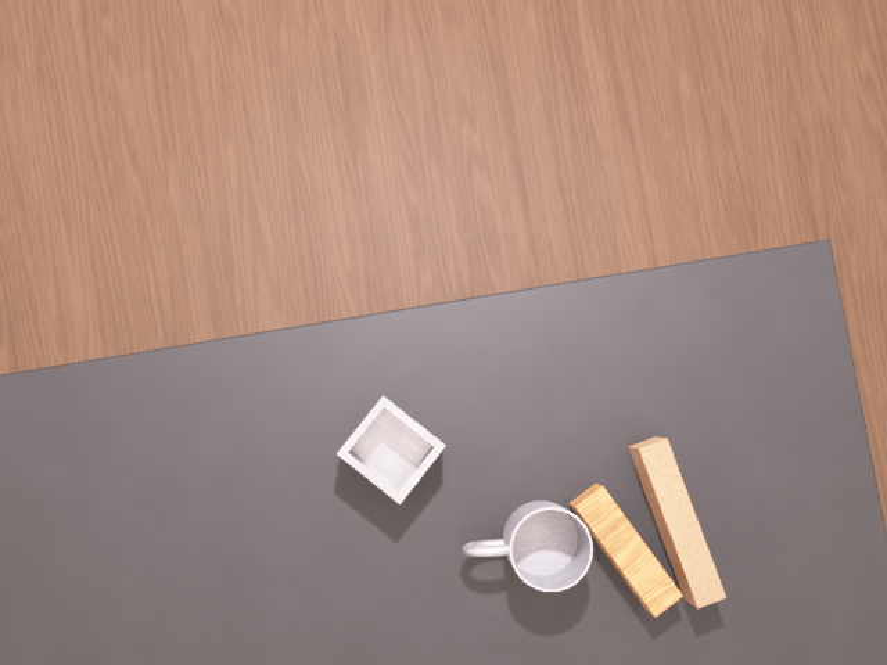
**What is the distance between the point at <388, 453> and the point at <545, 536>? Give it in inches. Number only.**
7.0

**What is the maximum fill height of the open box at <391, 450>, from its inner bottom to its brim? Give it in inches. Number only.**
2.3

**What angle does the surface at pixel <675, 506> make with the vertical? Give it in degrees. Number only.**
90

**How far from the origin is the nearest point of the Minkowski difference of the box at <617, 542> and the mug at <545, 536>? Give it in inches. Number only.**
0.2

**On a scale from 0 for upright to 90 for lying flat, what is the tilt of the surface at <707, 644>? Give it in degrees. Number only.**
90

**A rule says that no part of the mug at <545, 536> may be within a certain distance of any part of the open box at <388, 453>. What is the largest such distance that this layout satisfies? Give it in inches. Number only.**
2.9

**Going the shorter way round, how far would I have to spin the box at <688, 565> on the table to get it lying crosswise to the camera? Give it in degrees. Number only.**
70

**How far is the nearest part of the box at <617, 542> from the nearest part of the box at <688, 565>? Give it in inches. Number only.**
0.3

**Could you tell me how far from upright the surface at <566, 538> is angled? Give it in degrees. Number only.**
90

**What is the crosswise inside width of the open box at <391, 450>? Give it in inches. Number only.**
2.1

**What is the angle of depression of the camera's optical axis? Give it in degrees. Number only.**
86

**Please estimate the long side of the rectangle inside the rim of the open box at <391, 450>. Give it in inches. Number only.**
2.4

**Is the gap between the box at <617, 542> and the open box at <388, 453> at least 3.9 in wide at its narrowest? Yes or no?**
yes

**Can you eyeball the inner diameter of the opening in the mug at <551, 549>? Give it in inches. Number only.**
2.9

